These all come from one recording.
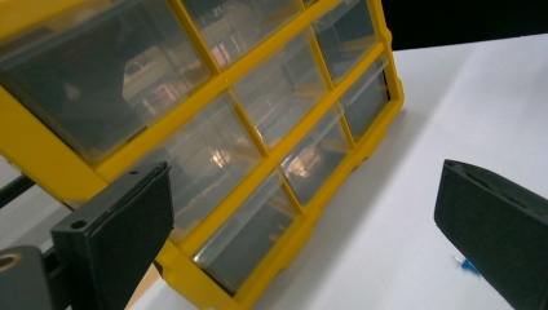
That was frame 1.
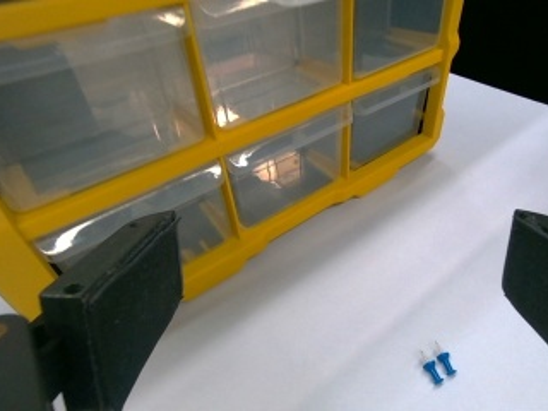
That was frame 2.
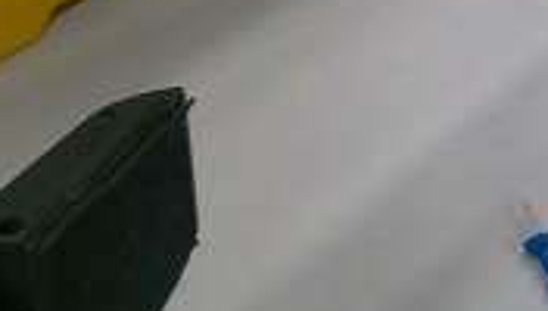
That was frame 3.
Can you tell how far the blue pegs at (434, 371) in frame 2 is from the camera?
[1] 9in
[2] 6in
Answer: 1
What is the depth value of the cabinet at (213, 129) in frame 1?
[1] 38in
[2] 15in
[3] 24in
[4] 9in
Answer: 4
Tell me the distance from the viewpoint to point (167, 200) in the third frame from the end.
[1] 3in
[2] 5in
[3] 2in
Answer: 1
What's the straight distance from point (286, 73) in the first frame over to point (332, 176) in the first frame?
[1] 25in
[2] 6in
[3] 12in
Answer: 2
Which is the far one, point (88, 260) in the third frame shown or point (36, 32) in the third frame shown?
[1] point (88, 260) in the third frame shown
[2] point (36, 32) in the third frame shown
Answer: 2
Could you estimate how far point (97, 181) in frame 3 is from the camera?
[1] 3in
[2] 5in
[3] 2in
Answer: 1
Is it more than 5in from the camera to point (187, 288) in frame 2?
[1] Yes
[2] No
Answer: 1
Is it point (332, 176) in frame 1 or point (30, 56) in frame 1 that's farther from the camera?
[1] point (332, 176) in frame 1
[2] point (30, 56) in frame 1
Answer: 1
